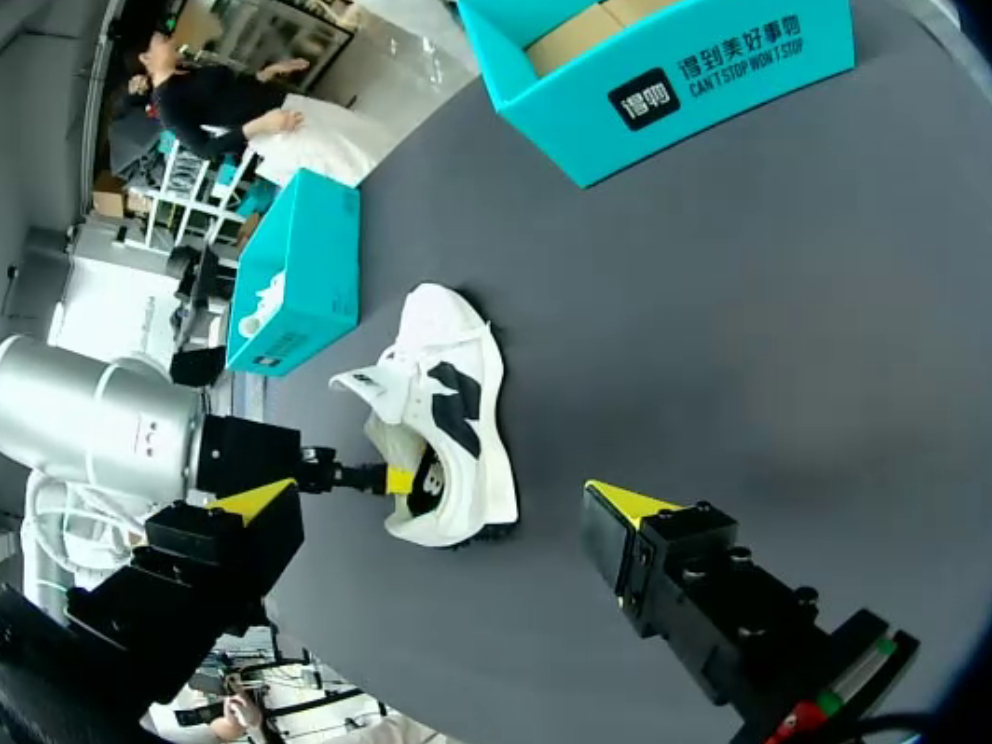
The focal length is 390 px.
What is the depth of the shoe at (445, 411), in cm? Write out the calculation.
Actual span ≈ 13.9 cm
Endpoints: (371, 441), (499, 391)
Span in the image = √((499 - 371)² + (441 - 391)²) = 137 px
Distance from the camera = focal length · actual span / span in the image = 390 · 13.9 / 137 = 39.6 cm
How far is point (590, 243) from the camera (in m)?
0.355
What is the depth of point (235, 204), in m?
3.638
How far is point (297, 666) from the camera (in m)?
1.431
